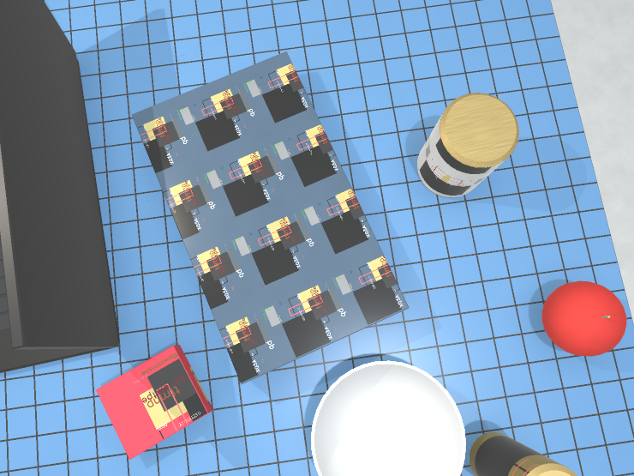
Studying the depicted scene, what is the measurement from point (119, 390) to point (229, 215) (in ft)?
0.682

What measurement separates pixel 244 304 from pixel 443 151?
0.241 metres

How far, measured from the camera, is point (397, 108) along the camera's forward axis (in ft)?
1.911

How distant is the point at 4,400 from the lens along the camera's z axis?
0.515 metres

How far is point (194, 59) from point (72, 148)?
0.610 feet

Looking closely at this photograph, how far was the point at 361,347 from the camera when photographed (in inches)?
20.84

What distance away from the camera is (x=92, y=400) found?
20.32 inches

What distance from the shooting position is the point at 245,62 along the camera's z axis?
592 millimetres

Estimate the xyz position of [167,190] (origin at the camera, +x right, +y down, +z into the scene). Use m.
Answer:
(-0.153, -0.048, 0.504)

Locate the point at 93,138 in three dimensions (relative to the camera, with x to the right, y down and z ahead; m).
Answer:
(-0.259, -0.115, 0.572)

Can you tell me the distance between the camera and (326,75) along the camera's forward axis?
590 millimetres

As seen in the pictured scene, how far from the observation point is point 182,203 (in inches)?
19.76

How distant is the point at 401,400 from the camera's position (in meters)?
0.515

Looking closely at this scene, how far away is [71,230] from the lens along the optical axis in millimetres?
443

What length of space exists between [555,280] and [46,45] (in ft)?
1.894

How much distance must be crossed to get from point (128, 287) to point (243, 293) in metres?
0.146

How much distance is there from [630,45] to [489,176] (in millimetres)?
1342

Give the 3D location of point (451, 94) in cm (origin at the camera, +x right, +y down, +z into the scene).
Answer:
(15.9, -16.8, 58.6)
